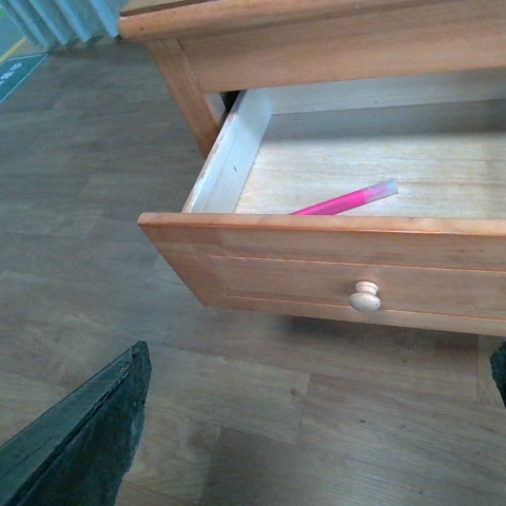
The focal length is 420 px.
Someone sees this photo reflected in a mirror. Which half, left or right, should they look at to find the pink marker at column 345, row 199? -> left
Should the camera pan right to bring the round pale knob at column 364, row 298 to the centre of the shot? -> yes
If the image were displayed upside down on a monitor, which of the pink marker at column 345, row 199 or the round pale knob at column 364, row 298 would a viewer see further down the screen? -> the pink marker
